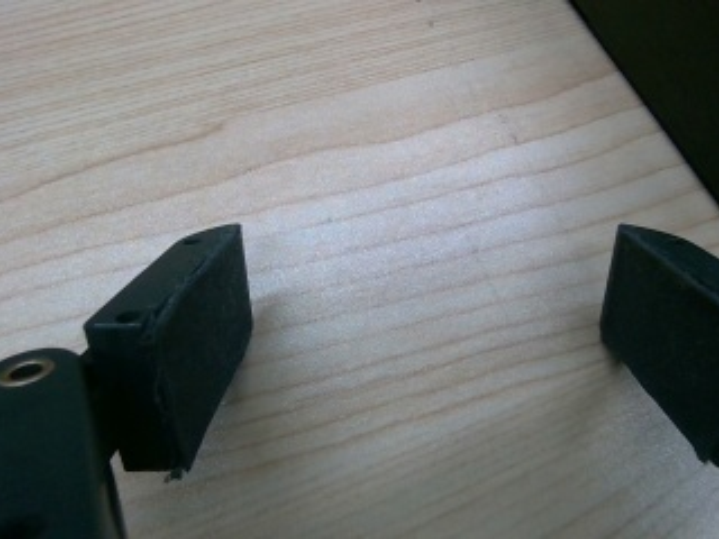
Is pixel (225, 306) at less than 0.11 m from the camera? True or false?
True.
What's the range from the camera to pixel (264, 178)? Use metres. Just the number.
0.121
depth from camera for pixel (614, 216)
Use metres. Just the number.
0.111
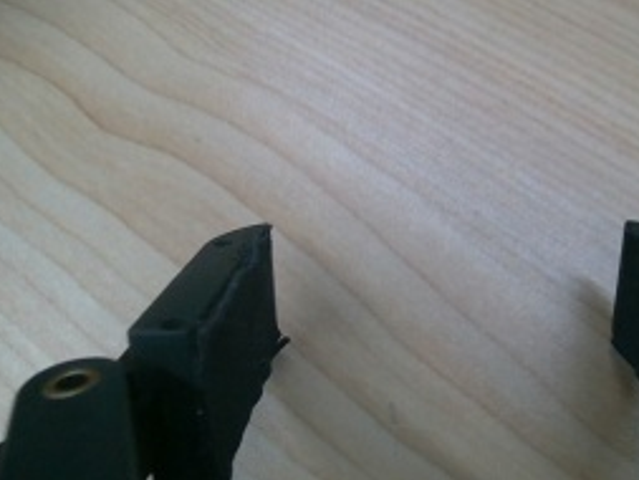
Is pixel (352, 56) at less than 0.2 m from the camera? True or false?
True.
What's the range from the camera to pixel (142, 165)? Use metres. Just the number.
0.134
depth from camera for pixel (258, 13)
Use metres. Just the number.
0.148
